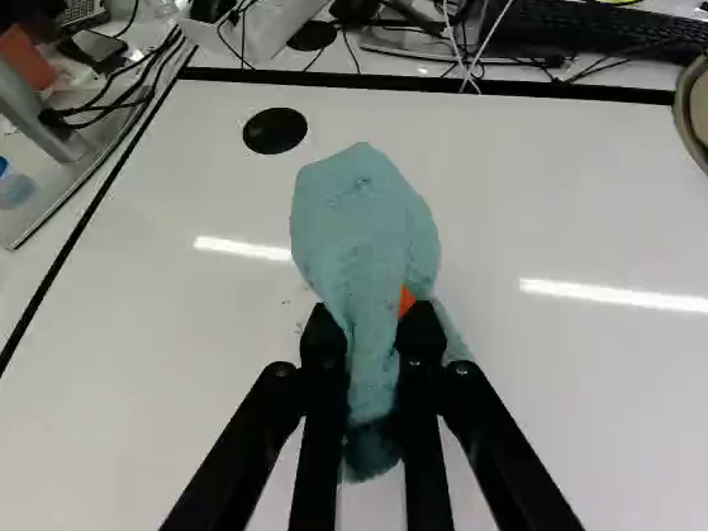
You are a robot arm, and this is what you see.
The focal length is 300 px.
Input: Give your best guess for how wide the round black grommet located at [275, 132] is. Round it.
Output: 9cm.
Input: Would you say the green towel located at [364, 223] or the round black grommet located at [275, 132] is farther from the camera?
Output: The round black grommet.
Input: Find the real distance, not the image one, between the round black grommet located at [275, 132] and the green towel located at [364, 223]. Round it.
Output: 32cm.
